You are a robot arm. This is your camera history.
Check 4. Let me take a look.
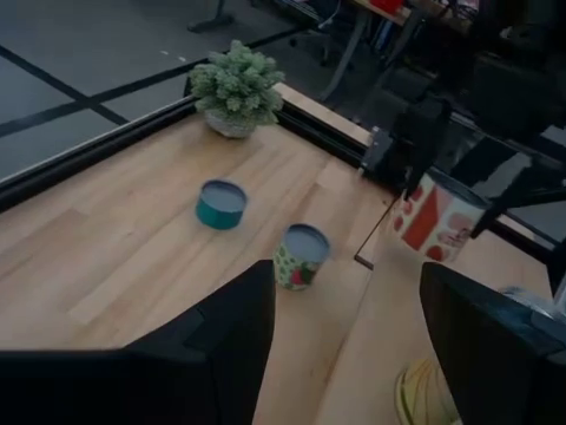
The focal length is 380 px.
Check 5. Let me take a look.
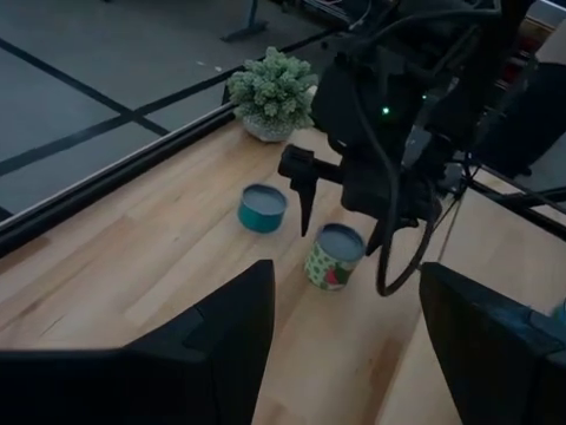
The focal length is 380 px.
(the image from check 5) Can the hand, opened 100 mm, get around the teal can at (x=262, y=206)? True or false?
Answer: true
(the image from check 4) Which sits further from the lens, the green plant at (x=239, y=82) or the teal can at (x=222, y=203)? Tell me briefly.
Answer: The more distant is the green plant.
